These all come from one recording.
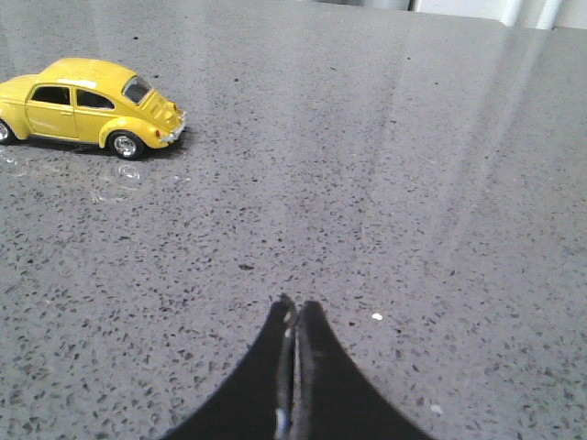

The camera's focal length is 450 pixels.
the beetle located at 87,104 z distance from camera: 0.233m
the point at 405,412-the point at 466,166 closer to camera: the point at 405,412
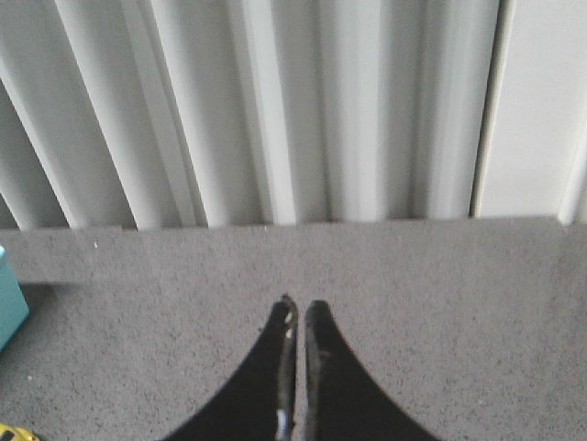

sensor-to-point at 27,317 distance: 0.600m
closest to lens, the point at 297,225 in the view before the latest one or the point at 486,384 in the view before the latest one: the point at 486,384 in the view before the latest one
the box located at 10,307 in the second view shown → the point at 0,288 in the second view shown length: 0.031m
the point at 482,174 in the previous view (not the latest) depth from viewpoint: 0.270m
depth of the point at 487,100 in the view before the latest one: 0.365m
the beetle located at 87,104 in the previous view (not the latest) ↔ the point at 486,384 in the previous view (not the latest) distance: 0.221m
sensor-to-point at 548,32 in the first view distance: 0.568m
